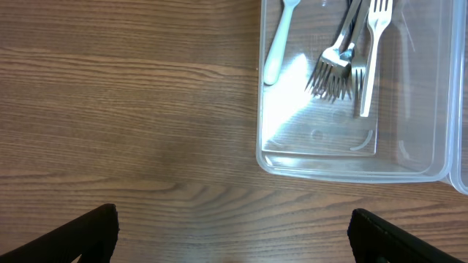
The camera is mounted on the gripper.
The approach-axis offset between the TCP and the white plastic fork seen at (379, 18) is 270 mm.
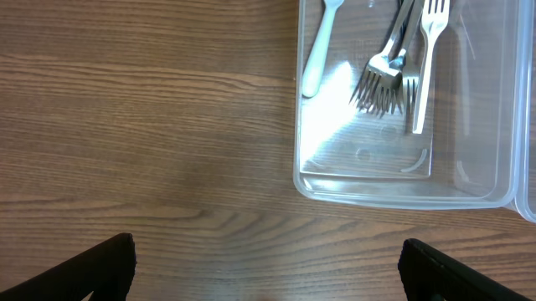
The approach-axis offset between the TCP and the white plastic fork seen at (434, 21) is 270 mm.
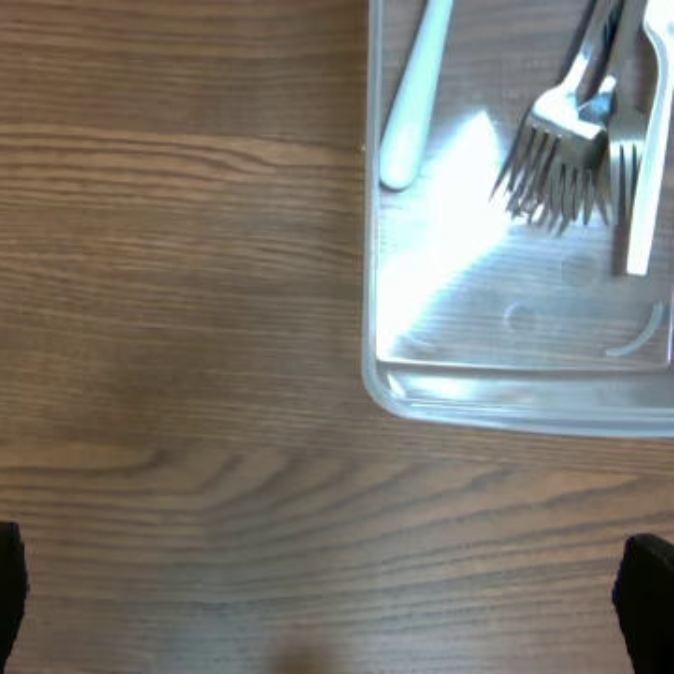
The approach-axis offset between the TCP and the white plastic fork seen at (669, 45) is 265 mm.
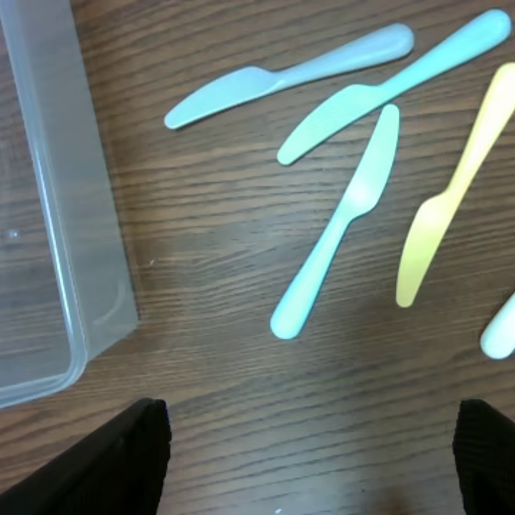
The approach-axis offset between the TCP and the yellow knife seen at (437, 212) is 219 mm.
